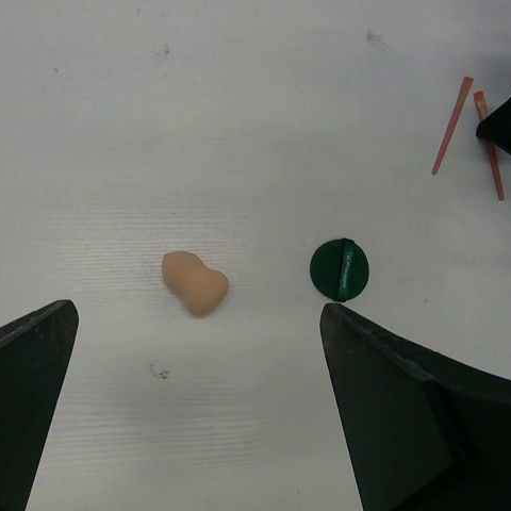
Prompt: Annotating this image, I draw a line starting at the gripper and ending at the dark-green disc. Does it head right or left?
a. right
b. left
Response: a

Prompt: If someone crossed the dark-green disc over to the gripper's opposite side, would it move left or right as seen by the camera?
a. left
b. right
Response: a

